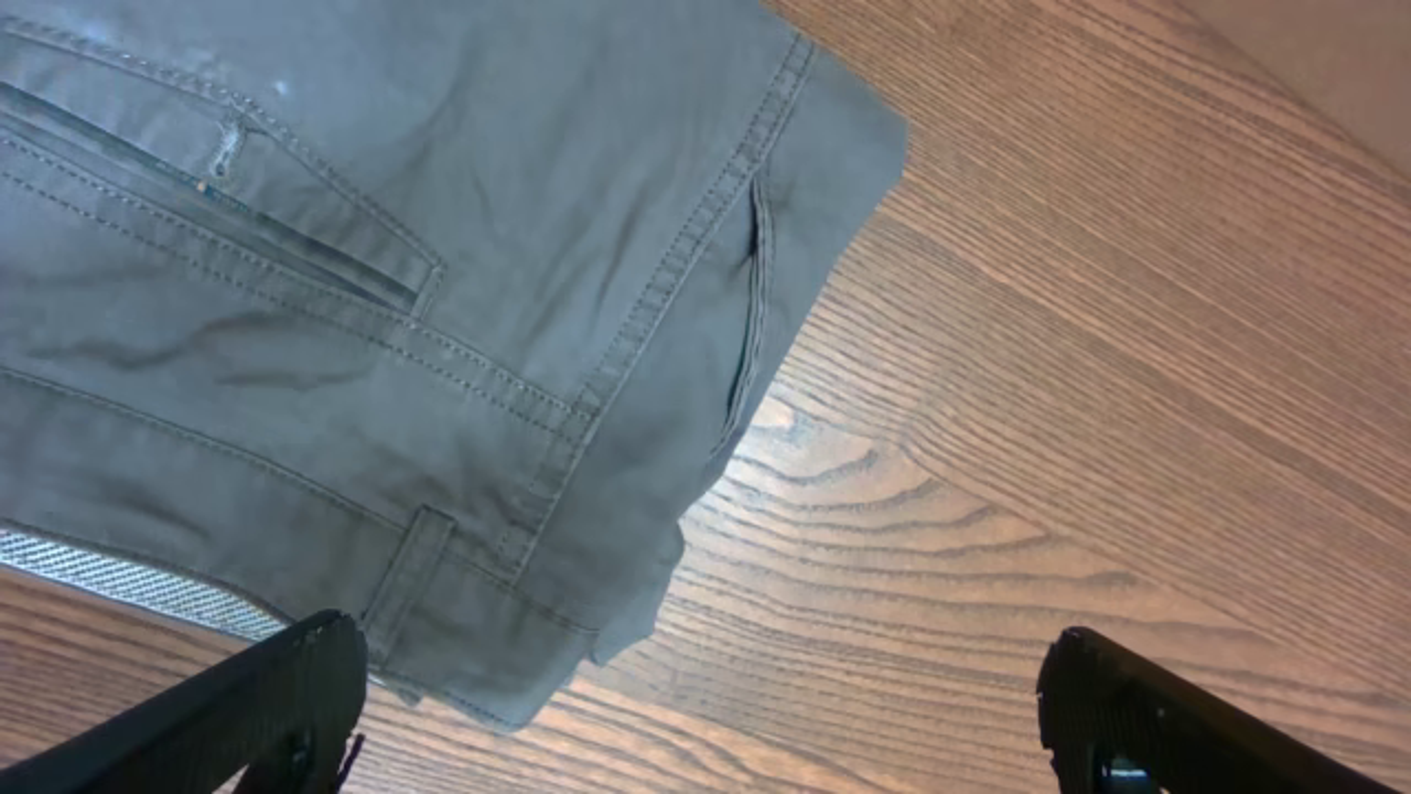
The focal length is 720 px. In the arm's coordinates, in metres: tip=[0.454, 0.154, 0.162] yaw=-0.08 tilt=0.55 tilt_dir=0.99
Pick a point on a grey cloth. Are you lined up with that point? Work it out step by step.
Grey cloth: pixel (424, 241)
Where the gripper would land: (585, 518)
Offset right in the image: about -0.049 m
Offset up in the image: about 0.082 m
Image right, in the arm's axes = (cos(yaw), sin(yaw)) = (cos(-0.08), sin(-0.08)) = (0.997, -0.080)
Image up, in the arm's axes = (-sin(yaw), cos(yaw)) = (0.080, 0.997)
Move = offset right * image right + offset up * image up = -0.049 * (0.997, -0.080) + 0.082 * (0.080, 0.997) = (-0.042, 0.086) m
Target = tip + move = (0.454, 0.154) + (-0.042, 0.086) = (0.412, 0.240) m
Length of the move = sqrt((-0.042)^2 + 0.086^2) = 0.096 m
Lined up (within 0.02 m)? 0.096 >= 0.02, so no
